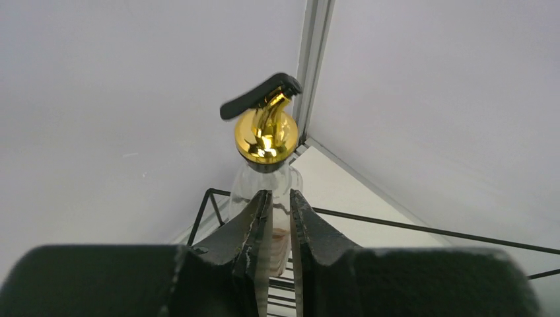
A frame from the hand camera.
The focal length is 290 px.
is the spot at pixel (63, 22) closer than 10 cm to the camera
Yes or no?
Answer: no
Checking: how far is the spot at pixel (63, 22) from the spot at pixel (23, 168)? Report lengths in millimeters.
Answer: About 135 mm apart.
